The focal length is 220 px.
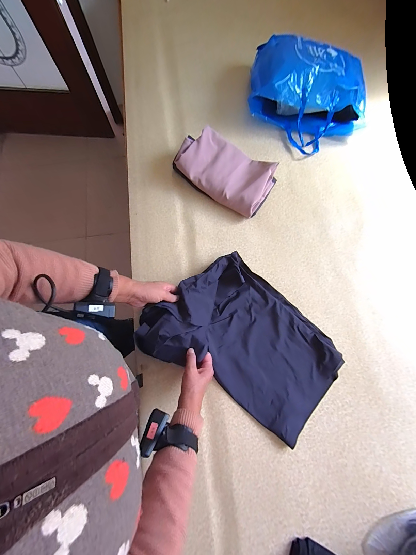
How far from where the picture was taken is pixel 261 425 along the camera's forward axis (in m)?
0.539

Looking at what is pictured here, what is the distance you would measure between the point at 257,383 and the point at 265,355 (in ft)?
0.233

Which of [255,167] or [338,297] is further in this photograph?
[255,167]

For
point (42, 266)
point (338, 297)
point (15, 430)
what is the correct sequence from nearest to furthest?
point (15, 430) → point (42, 266) → point (338, 297)

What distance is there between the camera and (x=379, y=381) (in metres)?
0.575

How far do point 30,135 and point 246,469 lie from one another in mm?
2294

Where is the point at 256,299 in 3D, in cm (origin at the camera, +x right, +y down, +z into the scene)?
(13.6, 6.0, 61.3)

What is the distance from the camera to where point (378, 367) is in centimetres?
58.4

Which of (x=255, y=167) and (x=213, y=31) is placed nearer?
(x=255, y=167)

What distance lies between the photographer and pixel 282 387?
1.841 feet

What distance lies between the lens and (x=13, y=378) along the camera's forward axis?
0.510 ft

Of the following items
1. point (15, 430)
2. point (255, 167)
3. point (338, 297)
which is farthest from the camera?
point (255, 167)

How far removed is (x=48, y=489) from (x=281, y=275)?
62.1 cm

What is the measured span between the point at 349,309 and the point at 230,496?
54.9 centimetres

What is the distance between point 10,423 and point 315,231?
765 millimetres

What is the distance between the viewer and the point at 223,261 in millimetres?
608

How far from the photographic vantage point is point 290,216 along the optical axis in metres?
0.709

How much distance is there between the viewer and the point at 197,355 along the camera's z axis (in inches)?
20.35

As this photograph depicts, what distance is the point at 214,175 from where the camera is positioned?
0.669 meters

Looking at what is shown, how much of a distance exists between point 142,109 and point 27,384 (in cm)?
94.3

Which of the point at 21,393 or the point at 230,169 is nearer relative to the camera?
the point at 21,393

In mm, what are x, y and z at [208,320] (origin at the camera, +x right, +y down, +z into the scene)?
(0, 109, 565)

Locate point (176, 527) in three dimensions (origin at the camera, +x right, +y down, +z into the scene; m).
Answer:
(-0.041, 0.331, 0.292)
